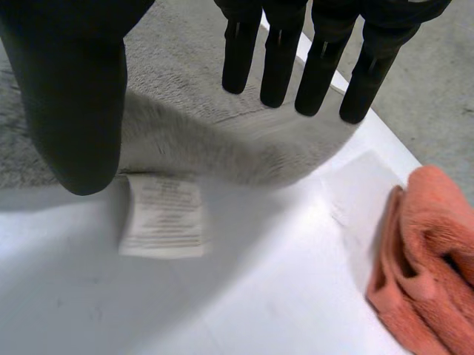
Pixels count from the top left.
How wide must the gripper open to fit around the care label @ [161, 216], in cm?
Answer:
~4.2 centimetres
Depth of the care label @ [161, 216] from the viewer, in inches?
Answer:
~6.1 inches
